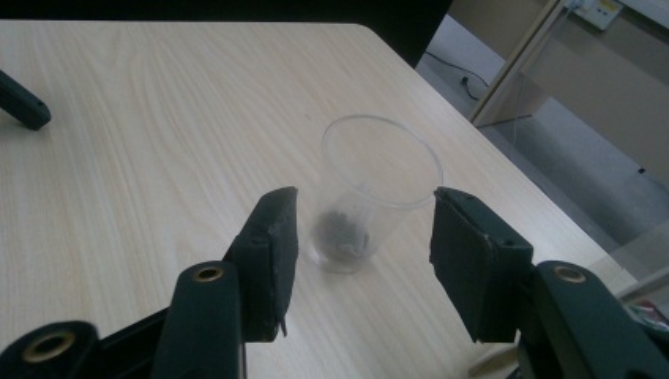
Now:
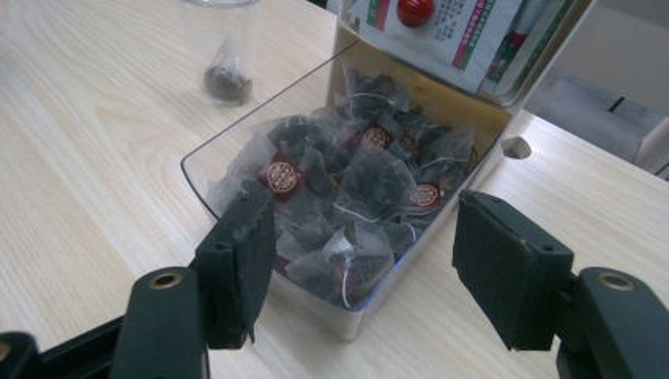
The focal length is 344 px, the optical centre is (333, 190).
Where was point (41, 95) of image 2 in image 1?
[119, 204]
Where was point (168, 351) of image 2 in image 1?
on the gripper
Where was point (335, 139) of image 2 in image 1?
out of view
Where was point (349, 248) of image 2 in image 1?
out of view
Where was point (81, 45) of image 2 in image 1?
[180, 121]
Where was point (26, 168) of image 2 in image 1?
hidden
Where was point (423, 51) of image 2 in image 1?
out of view
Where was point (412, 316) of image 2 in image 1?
out of view
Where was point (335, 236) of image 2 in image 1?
out of view
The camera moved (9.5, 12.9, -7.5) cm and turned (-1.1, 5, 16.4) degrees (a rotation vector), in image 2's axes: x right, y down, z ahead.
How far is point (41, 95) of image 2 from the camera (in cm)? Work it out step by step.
Match in image 1: (119, 204)
Lens distortion: small
With the camera's turn undone = (119, 204) rotated by (1.1, -5, -16.4) degrees = (89, 266)
Disparity in y = 266 - 95 = 171 px
Pixels from centre = 266 - 190 = 76 px
Depth = (focal length * move down - pixels from centre * move ahead) / disparity = (344 * 12.9 - 76 * (-7.5)) / 171 = (4437.6 - (-570)) / 171 = 5007.6 / 171 = 29.3 cm
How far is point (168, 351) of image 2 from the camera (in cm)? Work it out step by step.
Match in image 1: it moves with the camera, so can't triangulate
Depth: about 4.9 cm
